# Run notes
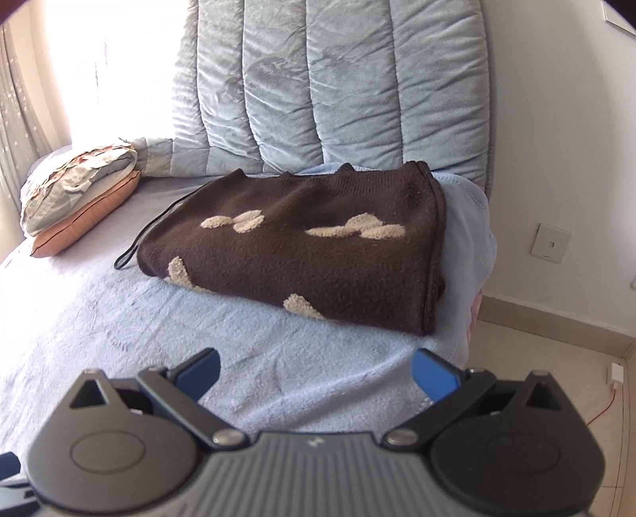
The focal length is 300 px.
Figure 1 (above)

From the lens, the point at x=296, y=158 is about 48.7 centimetres away.
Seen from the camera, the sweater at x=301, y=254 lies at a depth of 27.7 centimetres.
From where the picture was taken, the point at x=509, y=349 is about 64.1 centimetres away.
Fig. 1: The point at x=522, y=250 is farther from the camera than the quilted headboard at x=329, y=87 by 17.9 centimetres.
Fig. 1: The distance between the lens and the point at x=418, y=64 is 29.3 centimetres.
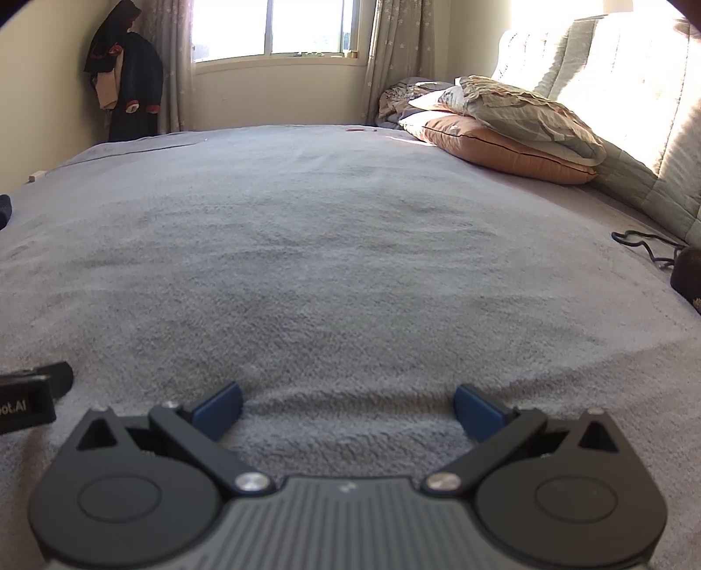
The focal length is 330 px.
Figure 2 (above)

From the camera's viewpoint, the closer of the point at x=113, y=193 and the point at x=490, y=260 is the point at x=490, y=260.
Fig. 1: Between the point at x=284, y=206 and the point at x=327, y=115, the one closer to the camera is the point at x=284, y=206.
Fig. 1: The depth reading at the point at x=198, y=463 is 4.7 centimetres.
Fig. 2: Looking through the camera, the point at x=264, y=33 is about 177.4 centimetres away.
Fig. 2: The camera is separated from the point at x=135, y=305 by 19.0 centimetres.
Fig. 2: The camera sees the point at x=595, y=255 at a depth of 29.7 centimetres.
